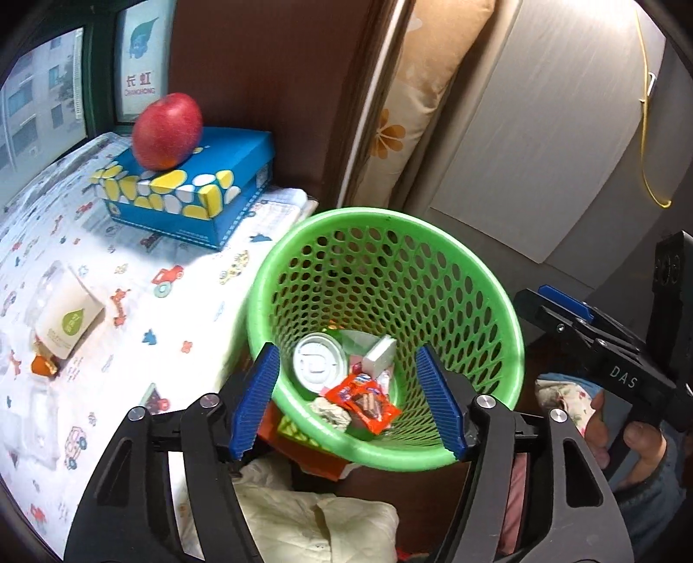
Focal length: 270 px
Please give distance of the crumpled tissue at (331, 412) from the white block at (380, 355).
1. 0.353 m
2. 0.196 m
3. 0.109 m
3. 0.109 m
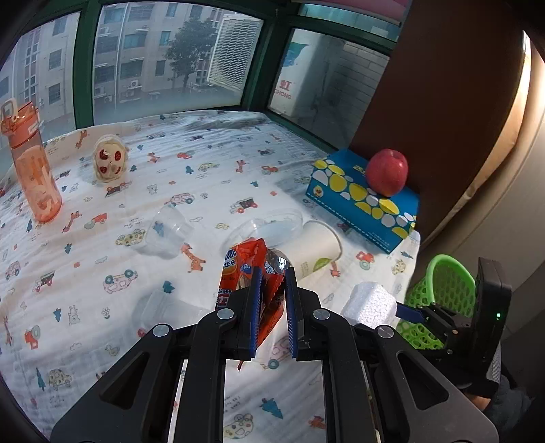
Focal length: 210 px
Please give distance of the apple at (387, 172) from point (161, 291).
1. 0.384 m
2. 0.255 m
1. 0.384 m
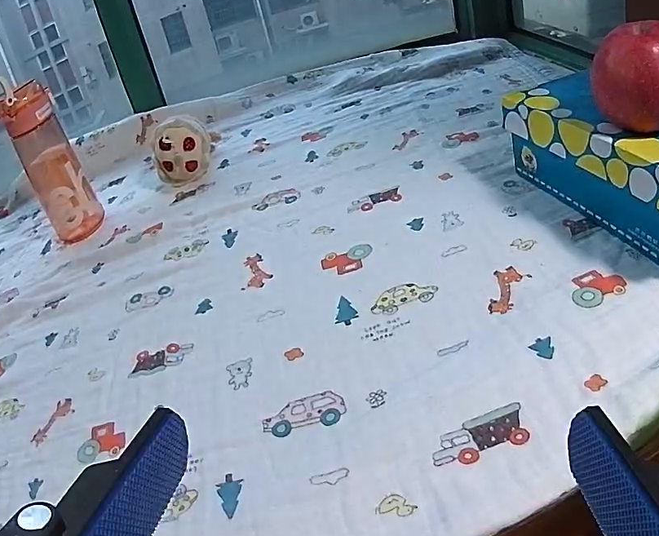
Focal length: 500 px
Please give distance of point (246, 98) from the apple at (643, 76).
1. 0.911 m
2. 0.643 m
2. 0.643 m
